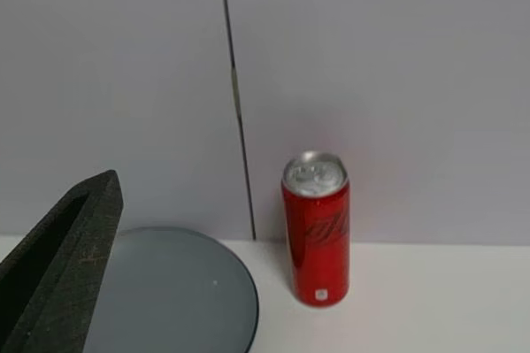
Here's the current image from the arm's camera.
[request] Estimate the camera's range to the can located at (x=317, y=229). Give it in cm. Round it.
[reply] approximately 48 centimeters
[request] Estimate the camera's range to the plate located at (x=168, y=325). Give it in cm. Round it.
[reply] approximately 55 centimeters
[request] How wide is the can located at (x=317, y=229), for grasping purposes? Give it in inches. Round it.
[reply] approximately 2 inches
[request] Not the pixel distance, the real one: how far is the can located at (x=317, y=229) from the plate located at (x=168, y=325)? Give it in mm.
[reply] approximately 180 millimeters
